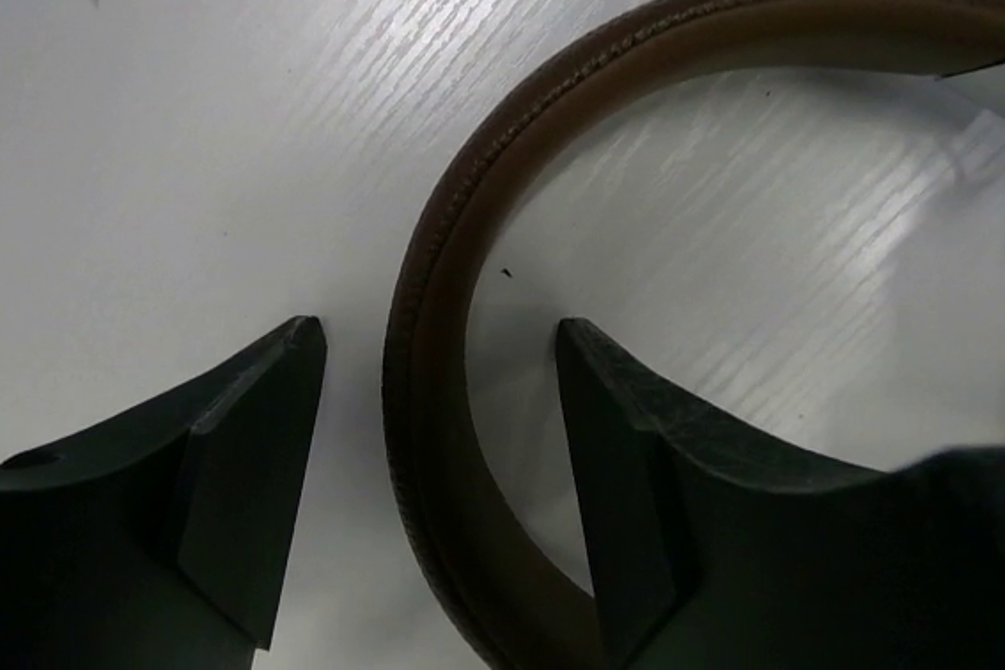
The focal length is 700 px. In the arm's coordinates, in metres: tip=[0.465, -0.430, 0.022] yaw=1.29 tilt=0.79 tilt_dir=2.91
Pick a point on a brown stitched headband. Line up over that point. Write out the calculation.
Brown stitched headband: pixel (419, 369)
Going straight down, the gripper lands at: (435, 330)
Gap right in the picture ≈ 0.001 m
Gap up in the picture ≈ 0.000 m
Picture right, in the arm's axes = (cos(yaw), sin(yaw)) = (cos(1.29), sin(1.29)) = (0.277, 0.961)
Picture up, in the arm's axes = (-sin(yaw), cos(yaw)) = (-0.961, 0.277)
Move = gap right × picture right + gap up × picture up = 0.001 × (0.277, 0.961) + 0.000 × (-0.961, 0.277) = (0.000, 0.001) m
New position = tip + move = (0.465, -0.430) + (0.000, 0.001) = (0.465, -0.429) m
Length of the move = √(0.000² + 0.001²) = 0.001 m
Lined up before moving (within 0.02 m)? 0.001 < 0.02, so yes
